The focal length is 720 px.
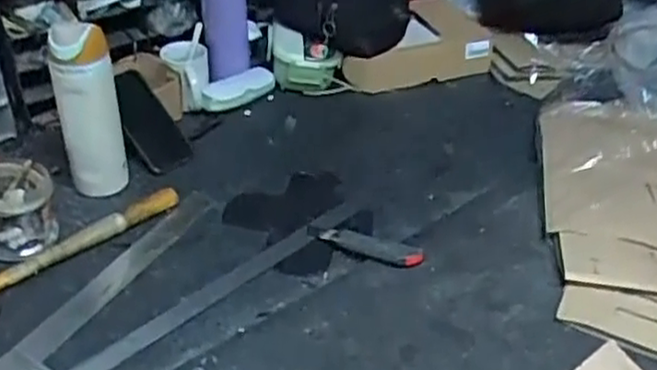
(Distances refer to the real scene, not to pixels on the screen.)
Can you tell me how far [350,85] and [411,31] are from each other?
191mm

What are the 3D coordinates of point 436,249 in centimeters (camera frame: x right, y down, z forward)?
(14.6, 8.8, 98.1)

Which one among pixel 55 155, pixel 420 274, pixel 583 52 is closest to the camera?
pixel 420 274

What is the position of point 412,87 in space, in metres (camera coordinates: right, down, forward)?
(0.159, -0.184, 1.368)

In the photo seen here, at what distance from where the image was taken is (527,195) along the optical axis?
1089 mm

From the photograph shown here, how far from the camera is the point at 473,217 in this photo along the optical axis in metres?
1.061

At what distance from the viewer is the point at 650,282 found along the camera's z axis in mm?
930

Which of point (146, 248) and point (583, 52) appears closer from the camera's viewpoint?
point (146, 248)

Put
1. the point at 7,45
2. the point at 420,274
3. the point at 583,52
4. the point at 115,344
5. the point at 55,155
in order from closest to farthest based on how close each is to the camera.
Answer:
1. the point at 115,344
2. the point at 420,274
3. the point at 7,45
4. the point at 55,155
5. the point at 583,52

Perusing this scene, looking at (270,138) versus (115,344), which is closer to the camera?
(115,344)

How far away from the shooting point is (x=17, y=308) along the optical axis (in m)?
0.869

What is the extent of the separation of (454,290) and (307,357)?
219mm

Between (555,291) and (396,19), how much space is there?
83.3cm

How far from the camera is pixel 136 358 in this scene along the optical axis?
33.29 inches

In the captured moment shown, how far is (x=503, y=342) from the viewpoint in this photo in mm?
865

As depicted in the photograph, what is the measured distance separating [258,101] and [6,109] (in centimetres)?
40.7

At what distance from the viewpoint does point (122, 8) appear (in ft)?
3.798

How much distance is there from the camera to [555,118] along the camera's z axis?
122.2cm

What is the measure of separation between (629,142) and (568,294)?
0.962 feet

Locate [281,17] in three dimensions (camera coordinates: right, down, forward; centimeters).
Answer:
(-8.9, -31.8, 137.5)

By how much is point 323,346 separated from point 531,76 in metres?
0.805

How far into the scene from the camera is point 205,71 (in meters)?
1.244
